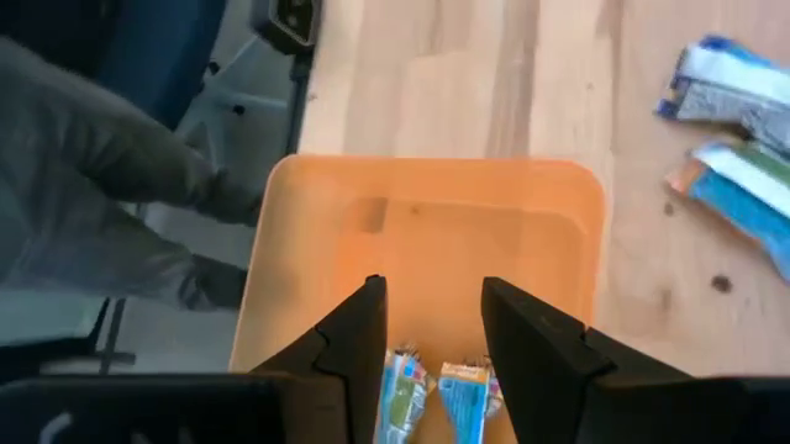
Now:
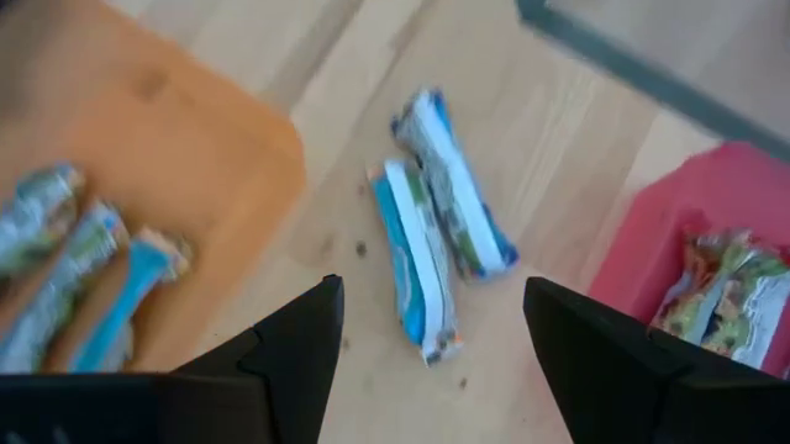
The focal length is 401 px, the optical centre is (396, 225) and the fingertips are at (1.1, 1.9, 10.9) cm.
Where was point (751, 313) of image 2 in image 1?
out of view
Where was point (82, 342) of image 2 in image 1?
out of view
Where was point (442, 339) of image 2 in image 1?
out of view
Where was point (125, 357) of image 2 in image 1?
out of view
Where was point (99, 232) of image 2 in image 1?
[403, 383]
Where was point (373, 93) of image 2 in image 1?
[612, 96]
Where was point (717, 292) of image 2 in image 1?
out of view
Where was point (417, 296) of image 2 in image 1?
out of view
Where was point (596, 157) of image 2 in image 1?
out of view
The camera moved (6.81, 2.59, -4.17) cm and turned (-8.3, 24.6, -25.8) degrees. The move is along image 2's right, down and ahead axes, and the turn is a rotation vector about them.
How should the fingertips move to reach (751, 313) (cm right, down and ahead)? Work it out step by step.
Same point in image 1: out of view, so can't triangulate
Depth ≈ 25.9 cm
Right of the camera ≈ 23.2 cm
Down from the camera ≈ 5.8 cm
From the fingertips = (right, down, depth) - fingertips = (23.2, 5.8, 25.9) - (1.1, 1.9, 10.9) = (22.1, 3.9, 15.0) cm
Between the fingers? no
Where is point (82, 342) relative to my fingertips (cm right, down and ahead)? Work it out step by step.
Same point in image 1: out of view, so can't triangulate
Depth ≈ 25.6 cm
Right of the camera ≈ -20.4 cm
Down from the camera ≈ 7.6 cm
From the fingertips = (right, down, depth) - fingertips = (-20.4, 7.6, 25.6) - (1.1, 1.9, 10.9) = (-21.5, 5.7, 14.7) cm
Between the fingers? no
